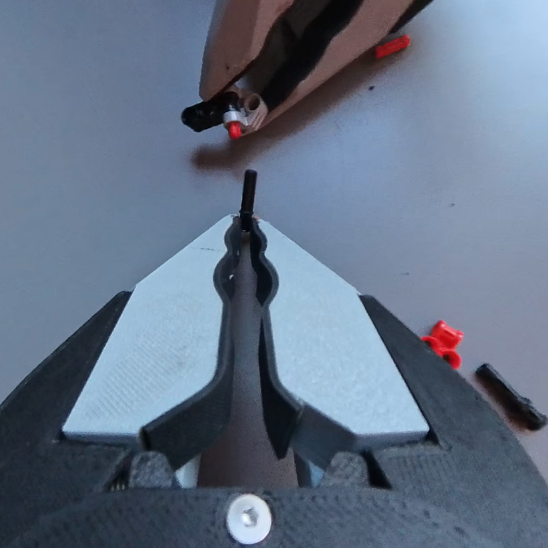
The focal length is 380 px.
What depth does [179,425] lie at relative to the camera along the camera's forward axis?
0.07 m

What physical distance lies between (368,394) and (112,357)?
0.167 ft

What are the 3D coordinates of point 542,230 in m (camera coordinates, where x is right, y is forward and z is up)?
(0.100, 0.152, 0.017)

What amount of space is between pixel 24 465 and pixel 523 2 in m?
0.23

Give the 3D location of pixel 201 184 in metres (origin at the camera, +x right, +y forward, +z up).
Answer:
(-0.033, 0.161, 0.039)

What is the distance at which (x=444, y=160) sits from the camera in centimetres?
15.7

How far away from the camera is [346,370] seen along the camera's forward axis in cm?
7.8

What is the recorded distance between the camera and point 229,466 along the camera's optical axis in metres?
0.14

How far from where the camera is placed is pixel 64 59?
17.3 cm

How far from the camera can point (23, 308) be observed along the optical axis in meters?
0.16

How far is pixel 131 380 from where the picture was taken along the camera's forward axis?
72 mm

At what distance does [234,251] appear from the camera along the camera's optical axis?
117 millimetres

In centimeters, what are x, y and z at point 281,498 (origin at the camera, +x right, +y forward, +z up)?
(0.0, 5.4, -3.1)

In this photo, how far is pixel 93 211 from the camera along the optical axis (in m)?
0.16
